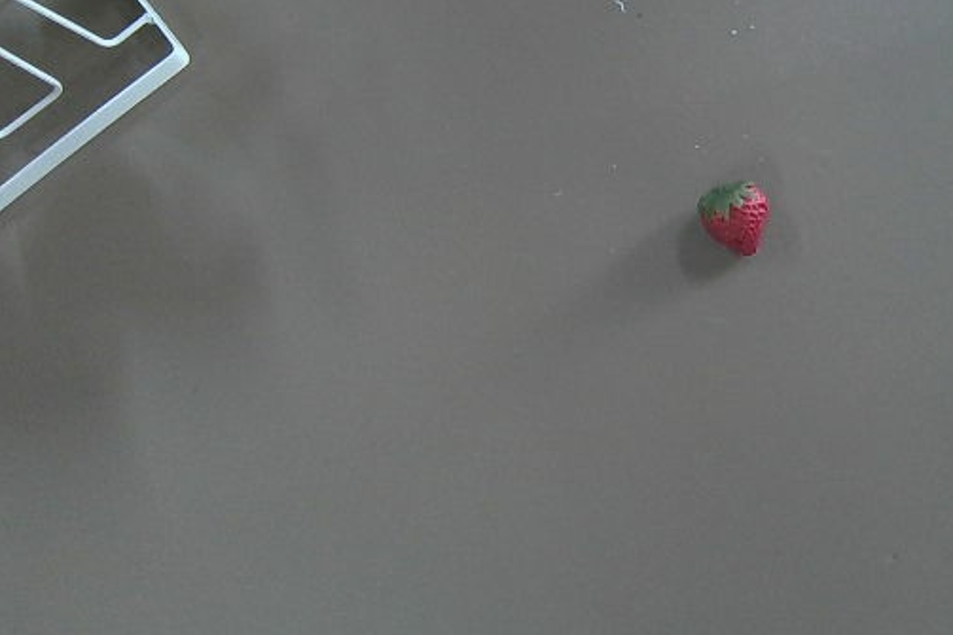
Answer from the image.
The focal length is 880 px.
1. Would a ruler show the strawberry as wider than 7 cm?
Nope.
